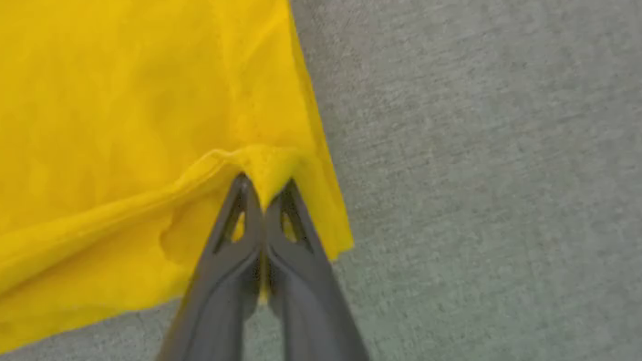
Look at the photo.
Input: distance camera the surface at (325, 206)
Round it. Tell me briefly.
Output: Close to 4 in.
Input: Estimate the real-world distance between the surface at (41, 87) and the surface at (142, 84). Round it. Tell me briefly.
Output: Approximately 1 in.
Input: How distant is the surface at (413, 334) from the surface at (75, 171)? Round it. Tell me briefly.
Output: Roughly 4 in.
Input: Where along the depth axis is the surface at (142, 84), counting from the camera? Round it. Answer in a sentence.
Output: It's about 4 in away.
